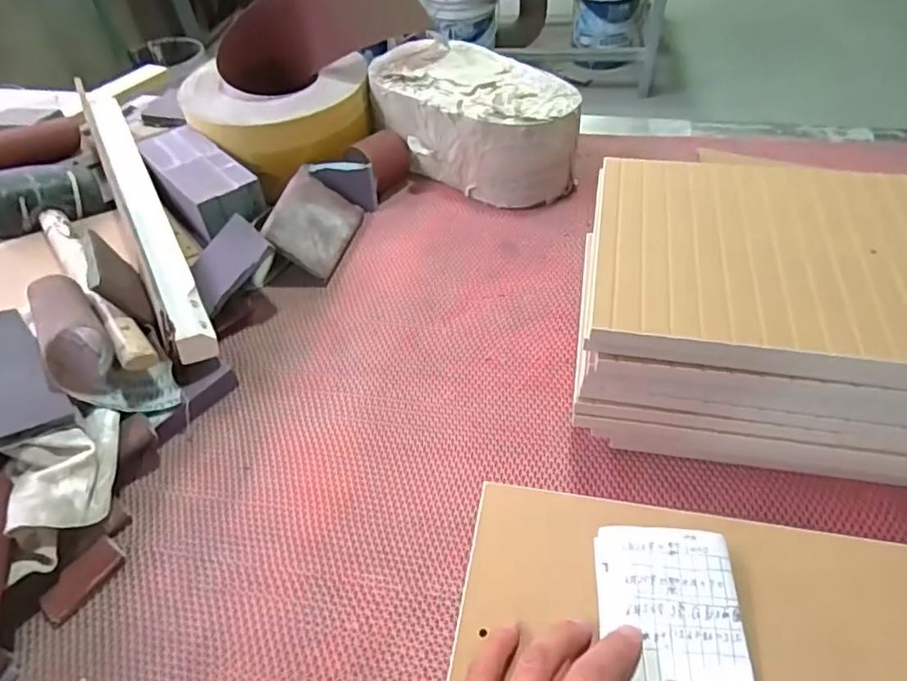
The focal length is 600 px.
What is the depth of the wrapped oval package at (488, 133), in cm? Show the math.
Opposite edges: (368, 81), (575, 161)
Actual span ≈ 30.0 cm
Span in pixels = √((575 − 368)² + (161 − 81)²) = 222 px
Depth = focal length × actual span / span in pixels = 600 × 30.0 / 222 = 81.1 cm
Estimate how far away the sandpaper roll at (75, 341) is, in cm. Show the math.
Opposite edges: (52, 275), (92, 394)
Actual span ≈ 11.5 cm
Span in pixels = √((92 − 52)² + (394 − 275)²) = 126 px
Depth = focal length × actual span / span in pixels = 600 × 11.5 / 126 = 54.8 cm
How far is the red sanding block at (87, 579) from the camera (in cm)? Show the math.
Opposite edges: (116, 543), (45, 617)
Actual span ≈ 8.2 cm
Span in pixels = √((116 − 45)² + (617 − 543)²) = 103 px
Depth = focal length × actual span / span in pixels = 600 × 8.2 / 103 = 47.8 cm
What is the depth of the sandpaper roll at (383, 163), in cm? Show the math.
Opposite edges: (363, 138), (402, 182)
Actual span ≈ 7.9 cm
Span in pixels = √((402 − 363)² + (182 − 138)²) = 59 px
Depth = focal length × actual span / span in pixels = 600 × 7.9 / 59 = 80.3 cm
